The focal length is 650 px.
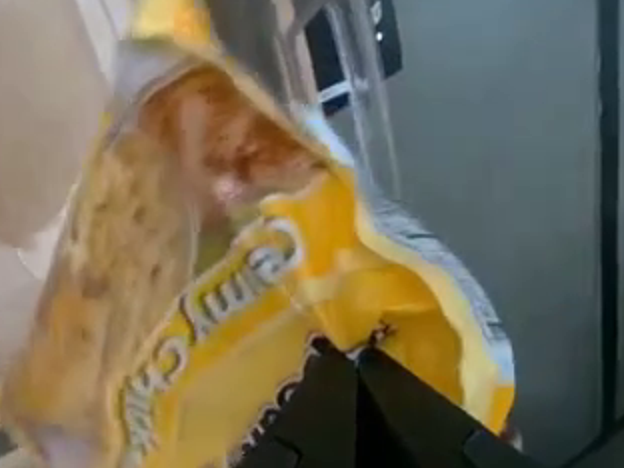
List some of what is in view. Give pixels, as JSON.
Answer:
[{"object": "yellow Creamy Chicken packet", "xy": [231, 293]}]

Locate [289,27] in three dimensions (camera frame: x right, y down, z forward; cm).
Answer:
(-0.9, -7.9, 25.3)

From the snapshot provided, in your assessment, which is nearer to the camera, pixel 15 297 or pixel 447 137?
pixel 15 297

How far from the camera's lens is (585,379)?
6.950 feet

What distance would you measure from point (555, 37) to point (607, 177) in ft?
1.567

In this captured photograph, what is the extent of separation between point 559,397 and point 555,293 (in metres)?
0.412

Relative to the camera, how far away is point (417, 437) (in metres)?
0.072

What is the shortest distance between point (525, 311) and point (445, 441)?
1.845 meters

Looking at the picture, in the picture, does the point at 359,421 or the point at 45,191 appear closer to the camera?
the point at 359,421

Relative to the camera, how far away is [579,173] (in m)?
1.735

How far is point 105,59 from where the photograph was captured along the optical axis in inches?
9.18

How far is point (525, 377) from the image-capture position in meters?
1.923

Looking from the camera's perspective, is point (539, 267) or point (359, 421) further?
point (539, 267)

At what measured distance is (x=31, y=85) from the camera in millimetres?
224

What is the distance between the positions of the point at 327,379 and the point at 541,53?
1.574 m

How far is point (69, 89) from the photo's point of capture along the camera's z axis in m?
0.231

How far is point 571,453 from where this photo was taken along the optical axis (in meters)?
2.236

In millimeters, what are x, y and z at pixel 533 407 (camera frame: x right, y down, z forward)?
(681, 536, 2004)
